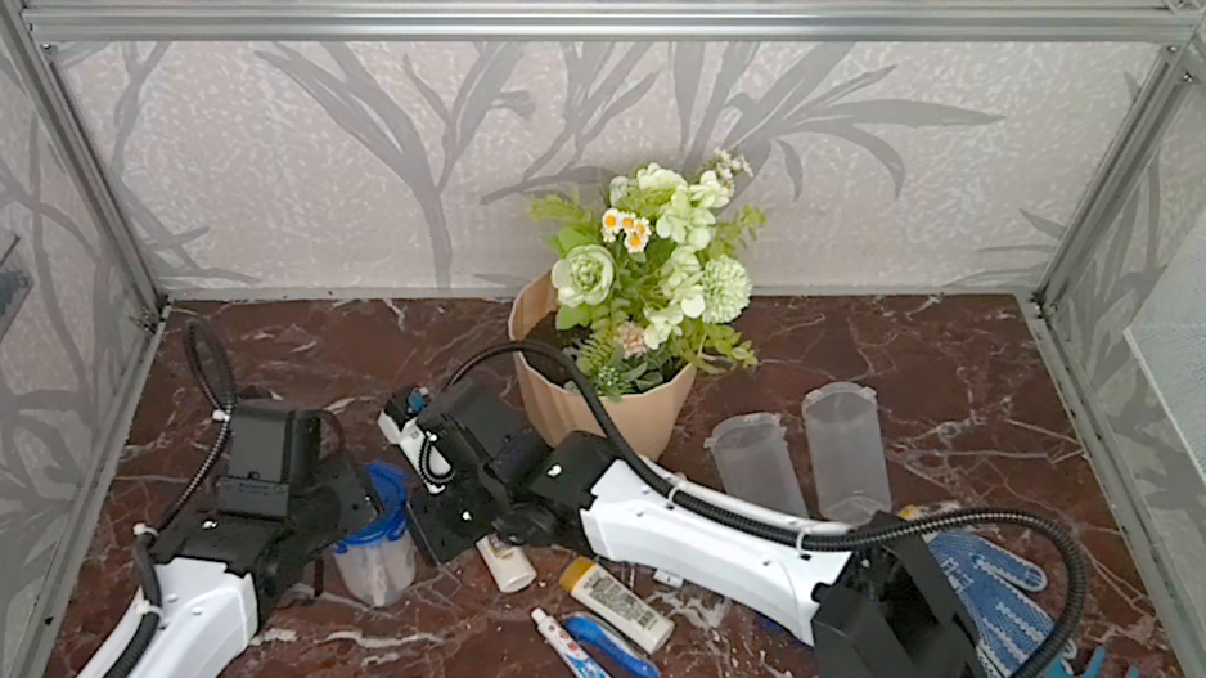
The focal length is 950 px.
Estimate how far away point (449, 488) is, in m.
0.792
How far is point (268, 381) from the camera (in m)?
1.145
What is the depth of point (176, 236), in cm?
120.1
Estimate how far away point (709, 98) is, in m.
1.061
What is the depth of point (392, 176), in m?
1.135
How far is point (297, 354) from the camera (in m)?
1.180
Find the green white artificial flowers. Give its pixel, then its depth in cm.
(647, 287), 86.0 cm
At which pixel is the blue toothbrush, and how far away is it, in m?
(584, 629), 0.927 m
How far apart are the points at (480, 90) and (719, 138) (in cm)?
28.3
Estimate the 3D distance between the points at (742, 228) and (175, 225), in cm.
72.0
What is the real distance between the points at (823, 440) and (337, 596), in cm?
54.6
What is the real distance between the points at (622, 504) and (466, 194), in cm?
63.3
